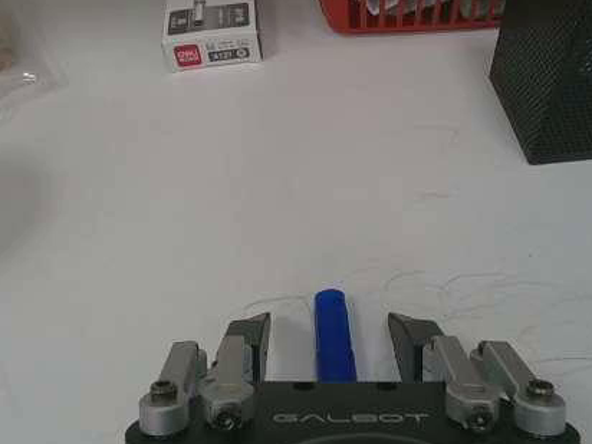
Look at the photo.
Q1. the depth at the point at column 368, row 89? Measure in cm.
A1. About 32.3 cm.

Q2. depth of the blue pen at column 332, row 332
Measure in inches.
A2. About 8.4 in.

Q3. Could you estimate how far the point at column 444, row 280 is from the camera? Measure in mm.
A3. About 244 mm.

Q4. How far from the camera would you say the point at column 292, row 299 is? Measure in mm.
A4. About 245 mm.

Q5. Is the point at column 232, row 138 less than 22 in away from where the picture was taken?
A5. Yes.

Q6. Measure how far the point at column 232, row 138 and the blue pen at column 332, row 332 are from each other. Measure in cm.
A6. About 13.8 cm.

